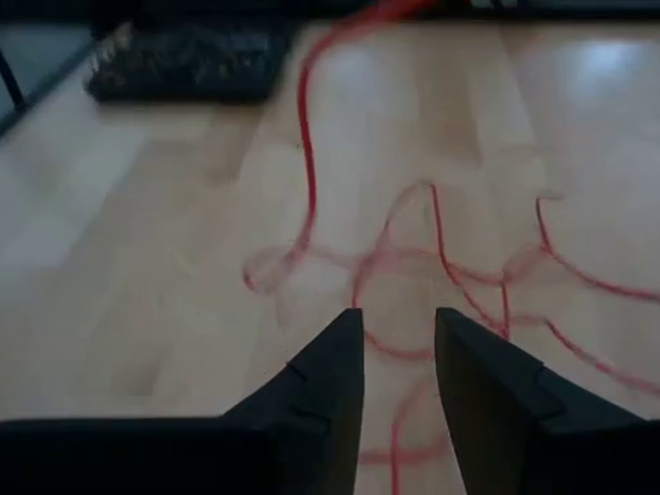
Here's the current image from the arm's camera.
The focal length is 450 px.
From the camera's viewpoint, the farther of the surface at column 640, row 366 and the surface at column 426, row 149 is the surface at column 426, row 149.
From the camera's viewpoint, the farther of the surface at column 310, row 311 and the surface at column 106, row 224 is the surface at column 106, row 224.
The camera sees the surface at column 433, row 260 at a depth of 0.257 m.
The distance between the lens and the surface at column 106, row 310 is 0.249 m.
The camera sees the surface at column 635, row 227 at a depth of 0.264 m.
